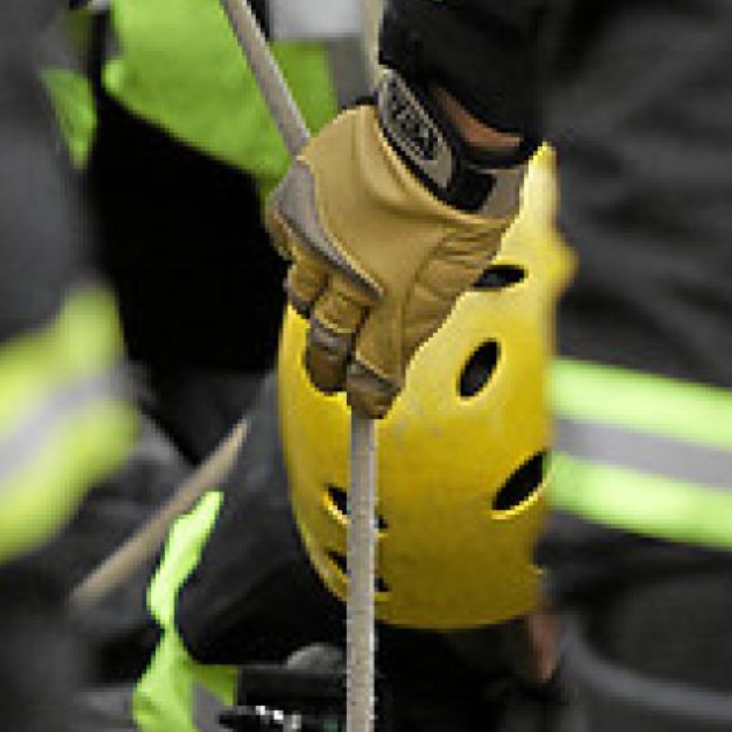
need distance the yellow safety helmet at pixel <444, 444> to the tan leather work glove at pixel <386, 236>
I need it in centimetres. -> 34.2 centimetres
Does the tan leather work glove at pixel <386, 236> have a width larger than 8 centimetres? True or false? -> true
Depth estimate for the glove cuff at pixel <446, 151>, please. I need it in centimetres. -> 211.4 centimetres
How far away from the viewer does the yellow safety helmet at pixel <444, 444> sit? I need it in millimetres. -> 2486 millimetres
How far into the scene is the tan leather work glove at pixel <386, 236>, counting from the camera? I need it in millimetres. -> 2164 millimetres
